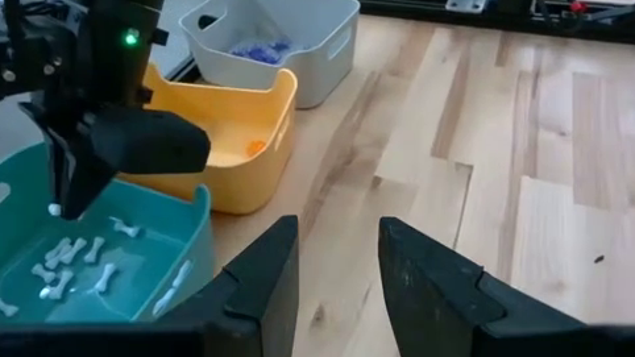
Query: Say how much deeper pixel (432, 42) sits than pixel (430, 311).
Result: Approximately 0.508 meters
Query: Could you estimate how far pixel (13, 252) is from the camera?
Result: Approximately 0.366 meters
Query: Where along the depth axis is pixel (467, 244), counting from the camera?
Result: Approximately 0.361 meters
